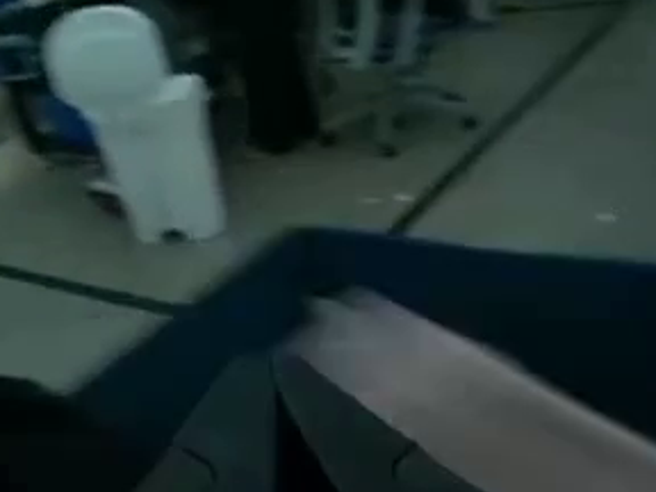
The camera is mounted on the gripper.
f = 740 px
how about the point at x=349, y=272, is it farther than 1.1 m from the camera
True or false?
false
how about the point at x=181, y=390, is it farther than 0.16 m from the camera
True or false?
true
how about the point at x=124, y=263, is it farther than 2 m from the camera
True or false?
true
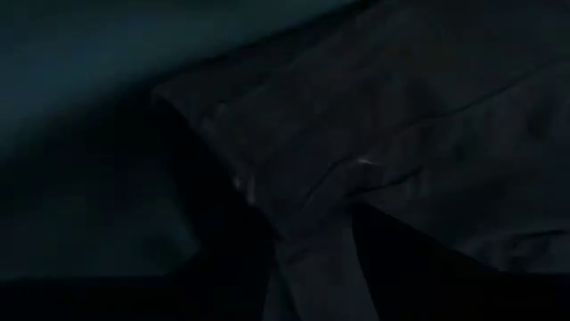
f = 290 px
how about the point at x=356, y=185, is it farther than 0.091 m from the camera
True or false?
true
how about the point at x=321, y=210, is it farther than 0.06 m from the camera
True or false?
true
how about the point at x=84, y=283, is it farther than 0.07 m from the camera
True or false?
false
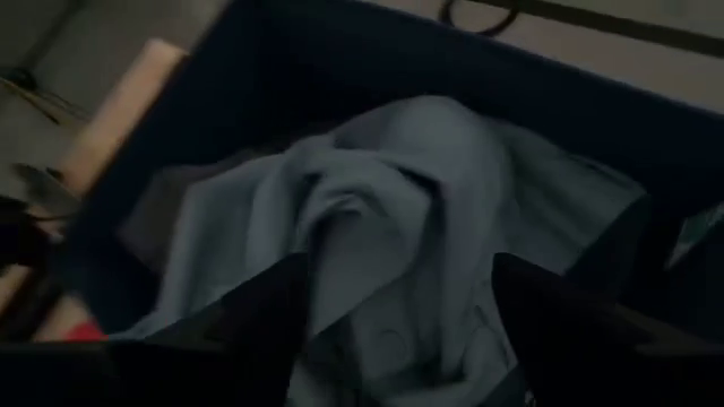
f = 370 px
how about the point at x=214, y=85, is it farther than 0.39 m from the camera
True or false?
false
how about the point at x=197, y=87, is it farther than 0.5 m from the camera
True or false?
false
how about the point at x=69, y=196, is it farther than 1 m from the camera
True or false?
false
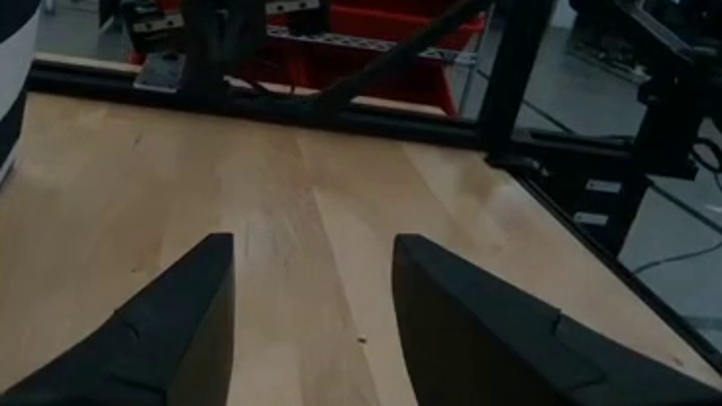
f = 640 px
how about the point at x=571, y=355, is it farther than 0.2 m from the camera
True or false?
false
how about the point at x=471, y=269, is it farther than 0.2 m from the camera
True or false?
false
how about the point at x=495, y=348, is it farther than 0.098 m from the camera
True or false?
false
